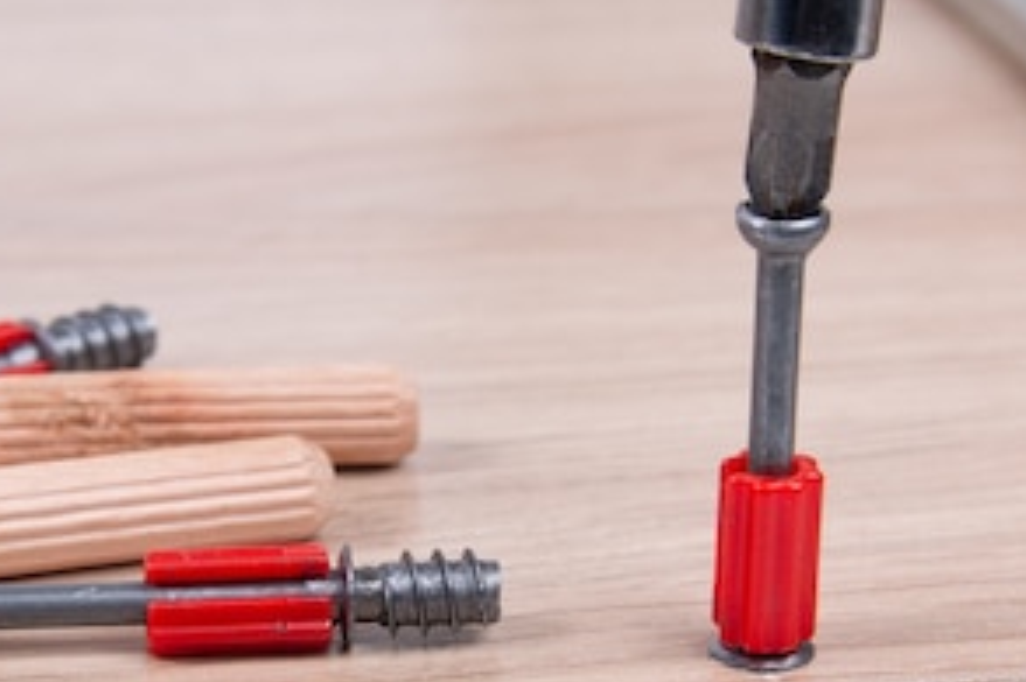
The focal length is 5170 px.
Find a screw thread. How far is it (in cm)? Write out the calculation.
Location: (421, 592)
Edges: (348, 596), (498, 589)
Size in the image = sqrt((498 - 348)^2 + (596 - 589)^2) = 150 px
Actual size ≈ 1.1 cm
Depth = focal length * actual size / size in the image = 5170 * 1.1 / 150 = 37.9 cm
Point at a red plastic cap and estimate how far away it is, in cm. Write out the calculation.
Location: (768, 561)
Edges: (761, 662), (772, 477)
Size in the image = sqrt((772 - 761)^2 + (662 - 477)^2) = 185 px
Actual size ≈ 1.3 cm
Depth = focal length * actual size / size in the image = 5170 * 1.3 / 185 = 36.3 cm
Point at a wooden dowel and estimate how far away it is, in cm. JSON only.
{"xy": [96, 508], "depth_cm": 37.3}
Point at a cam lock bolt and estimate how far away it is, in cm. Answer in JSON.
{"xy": [211, 603], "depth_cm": 36.2}
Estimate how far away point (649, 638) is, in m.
0.368
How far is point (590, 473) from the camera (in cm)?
39.4
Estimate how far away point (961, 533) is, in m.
0.383
